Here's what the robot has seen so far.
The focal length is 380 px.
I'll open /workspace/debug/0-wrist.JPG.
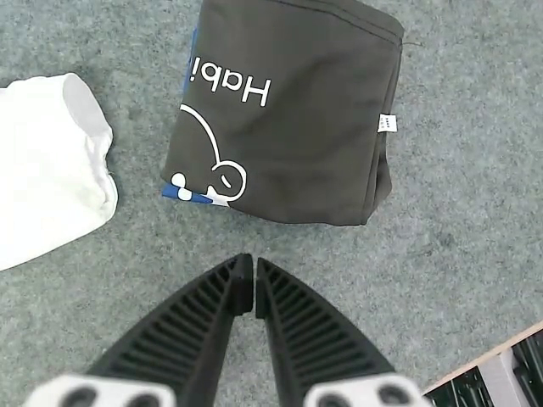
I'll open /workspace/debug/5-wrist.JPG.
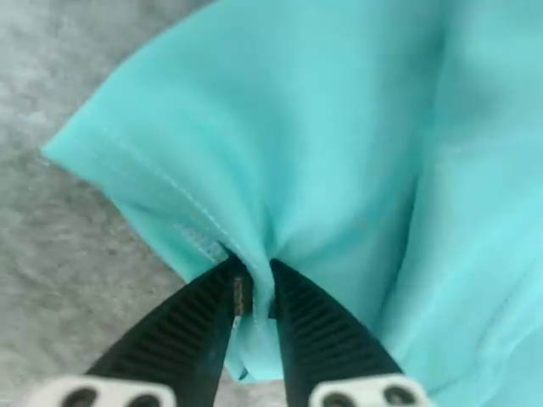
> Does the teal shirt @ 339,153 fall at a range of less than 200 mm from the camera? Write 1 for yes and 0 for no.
1
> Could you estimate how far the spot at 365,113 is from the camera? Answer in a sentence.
The distance from the camera to the spot at 365,113 is 96 mm.
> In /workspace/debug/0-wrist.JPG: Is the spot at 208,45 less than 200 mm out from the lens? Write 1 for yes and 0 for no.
0
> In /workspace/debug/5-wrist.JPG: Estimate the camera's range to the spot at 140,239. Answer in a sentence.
Relative to the camera, the spot at 140,239 sits at a depth of 117 mm.
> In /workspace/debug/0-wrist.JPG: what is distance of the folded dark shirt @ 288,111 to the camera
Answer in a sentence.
The photo places the folded dark shirt @ 288,111 at a depth of 263 mm.
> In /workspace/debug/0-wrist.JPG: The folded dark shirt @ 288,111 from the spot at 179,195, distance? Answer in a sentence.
From the folded dark shirt @ 288,111 to the spot at 179,195 it is 99 mm.
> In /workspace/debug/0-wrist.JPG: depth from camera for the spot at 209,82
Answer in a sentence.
In camera coordinates, the spot at 209,82 has a depth of 261 mm.
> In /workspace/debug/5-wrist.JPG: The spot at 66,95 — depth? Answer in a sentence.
Along the camera's viewing axis, the spot at 66,95 is 93 mm out.
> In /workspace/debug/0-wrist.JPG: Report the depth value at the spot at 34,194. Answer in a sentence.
From the lens, the spot at 34,194 is about 269 mm away.
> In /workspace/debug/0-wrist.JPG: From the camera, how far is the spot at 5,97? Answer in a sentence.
The camera is separated from the spot at 5,97 by 269 mm.
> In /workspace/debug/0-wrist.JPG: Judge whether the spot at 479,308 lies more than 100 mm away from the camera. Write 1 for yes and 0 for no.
1
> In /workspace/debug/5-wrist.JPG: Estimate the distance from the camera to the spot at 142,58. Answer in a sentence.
Along the camera's viewing axis, the spot at 142,58 is 87 mm out.
